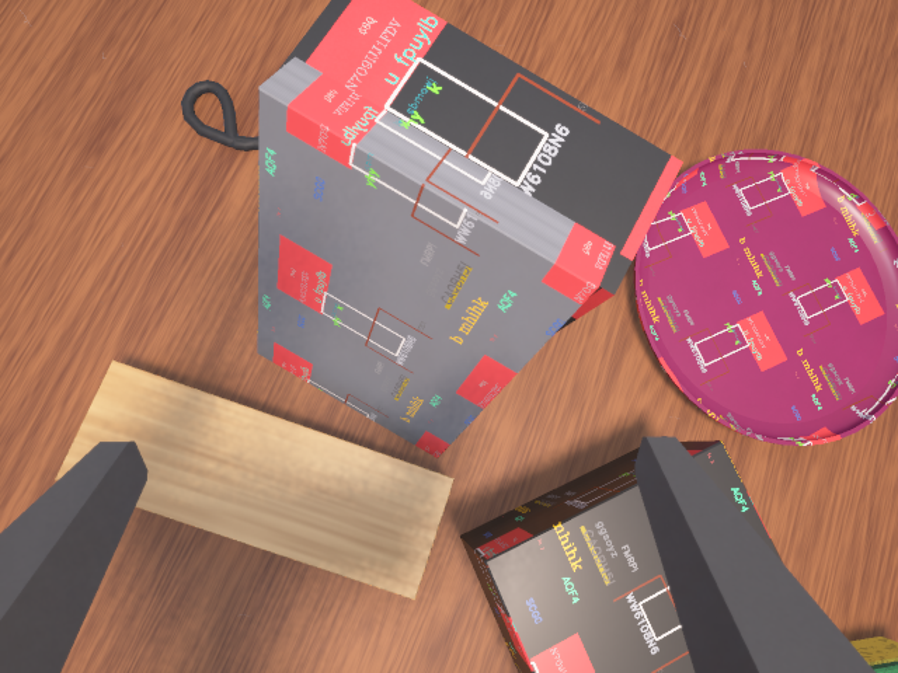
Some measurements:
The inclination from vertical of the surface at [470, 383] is 20°.
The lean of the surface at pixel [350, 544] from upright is 90°.
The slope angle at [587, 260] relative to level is 20°.
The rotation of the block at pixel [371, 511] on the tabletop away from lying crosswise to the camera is 19°.
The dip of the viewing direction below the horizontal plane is 77°.
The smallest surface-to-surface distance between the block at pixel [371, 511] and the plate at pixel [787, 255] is 5.0 inches.
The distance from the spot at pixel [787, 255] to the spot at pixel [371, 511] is 10.9 inches.
